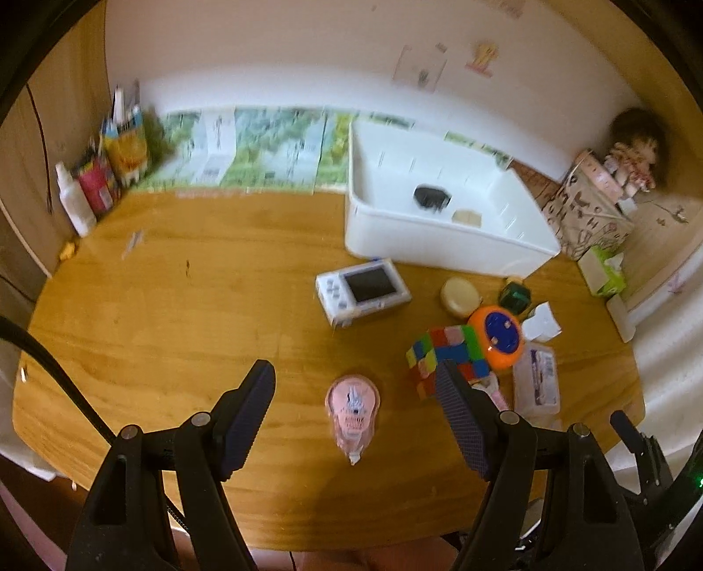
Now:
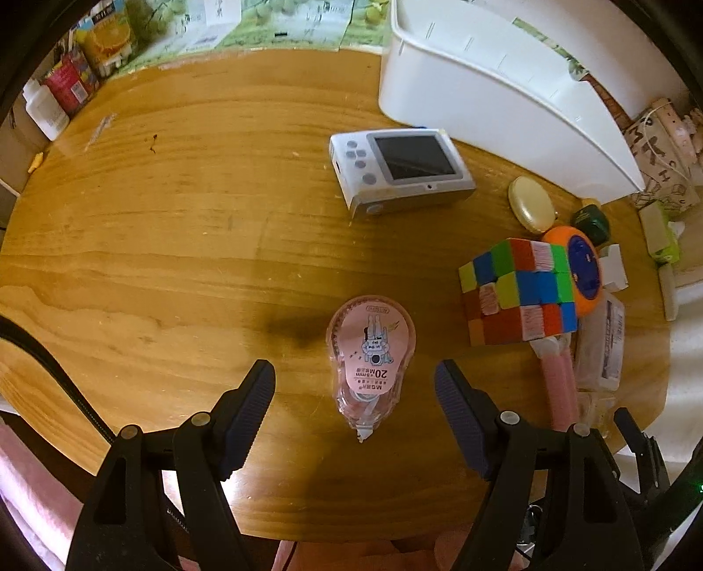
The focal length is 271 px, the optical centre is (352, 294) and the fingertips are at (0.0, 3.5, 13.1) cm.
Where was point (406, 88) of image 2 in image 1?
[362, 237]
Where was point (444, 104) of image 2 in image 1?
[389, 242]
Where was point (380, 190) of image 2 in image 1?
[349, 311]
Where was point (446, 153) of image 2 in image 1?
[390, 278]
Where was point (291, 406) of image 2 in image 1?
[305, 447]
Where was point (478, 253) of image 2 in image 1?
[415, 341]
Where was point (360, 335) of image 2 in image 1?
[345, 398]
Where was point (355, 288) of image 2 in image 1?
[339, 372]
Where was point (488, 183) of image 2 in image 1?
[425, 290]
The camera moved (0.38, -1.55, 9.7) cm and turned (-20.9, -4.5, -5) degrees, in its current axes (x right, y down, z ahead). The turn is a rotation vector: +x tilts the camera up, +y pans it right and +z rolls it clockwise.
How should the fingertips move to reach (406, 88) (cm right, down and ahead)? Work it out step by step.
Match in image 1: (362, 237)
Lens distortion: too large to triangulate
Depth by eye: about 14.5 cm
Right of the camera: about 3.7 cm
Down from the camera: about -14.3 cm
From the fingertips = (right, down, depth) - fingertips = (3.7, -14.3, 14.5) - (0.0, 3.5, 13.1) = (3.7, -17.8, 1.4) cm
If I closed now, would that point be between the fingertips? no
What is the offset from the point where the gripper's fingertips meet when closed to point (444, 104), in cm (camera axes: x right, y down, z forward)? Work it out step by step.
Match in image 1: (389, 242)
Lens distortion: too large to triangulate
Depth by eye: about 15.2 cm
Right of the camera: about 6.7 cm
Down from the camera: about -13.7 cm
From the fingertips = (right, down, depth) - fingertips = (6.7, -13.7, 15.2) - (0.0, 3.5, 13.1) = (6.7, -17.2, 2.1) cm
If I closed now, would that point be between the fingertips? no
